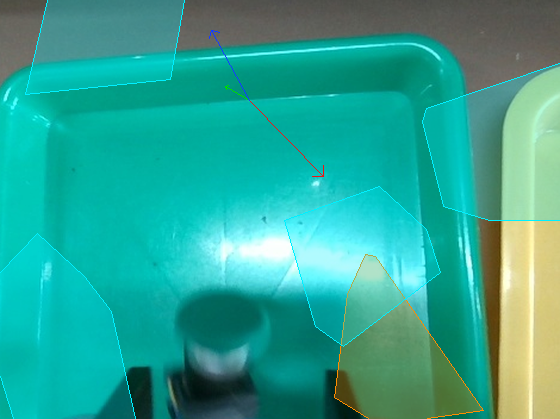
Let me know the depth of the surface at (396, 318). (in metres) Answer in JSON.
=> {"result_m": 0.238}
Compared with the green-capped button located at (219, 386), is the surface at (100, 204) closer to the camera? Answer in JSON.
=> {"result": false}
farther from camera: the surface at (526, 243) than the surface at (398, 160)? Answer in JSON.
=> {"result": false}
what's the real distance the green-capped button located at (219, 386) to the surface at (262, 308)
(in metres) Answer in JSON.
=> {"result_m": 0.064}
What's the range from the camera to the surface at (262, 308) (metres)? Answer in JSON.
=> {"result_m": 0.244}
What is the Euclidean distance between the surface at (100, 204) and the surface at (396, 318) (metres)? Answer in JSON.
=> {"result_m": 0.174}
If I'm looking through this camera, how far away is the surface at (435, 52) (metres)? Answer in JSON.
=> {"result_m": 0.234}
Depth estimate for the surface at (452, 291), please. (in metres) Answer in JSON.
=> {"result_m": 0.227}
